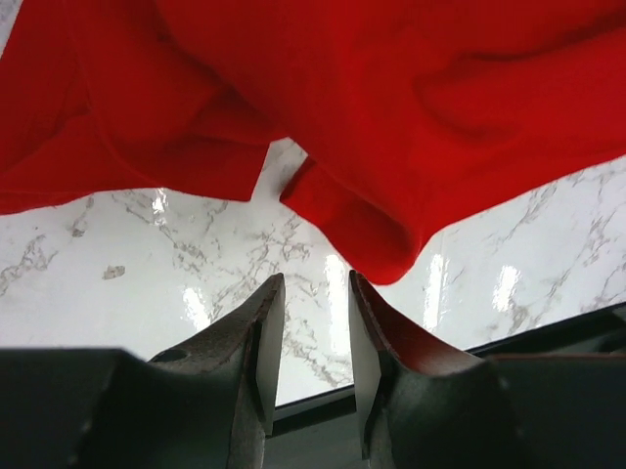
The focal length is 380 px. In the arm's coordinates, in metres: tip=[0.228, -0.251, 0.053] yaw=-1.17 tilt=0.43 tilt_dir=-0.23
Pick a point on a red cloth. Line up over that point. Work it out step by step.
Red cloth: pixel (431, 109)
Where the gripper would land: (290, 229)
Gap right in the image ≈ 0.056 m
Gap up in the image ≈ 0.057 m
Image right, in the arm's axes = (cos(yaw), sin(yaw)) = (cos(-1.17), sin(-1.17)) = (0.390, -0.921)
Image up, in the arm's axes = (-sin(yaw), cos(yaw)) = (0.921, 0.390)
Move = gap right * image right + gap up * image up = 0.056 * (0.390, -0.921) + 0.057 * (0.921, 0.390) = (0.074, -0.029) m
Target = tip + move = (0.228, -0.251) + (0.074, -0.029) = (0.302, -0.280) m
Length of the move = sqrt(0.074^2 + (-0.029)^2) = 0.079 m
Already lined up (within 0.02 m)? 0.079 >= 0.02, so no
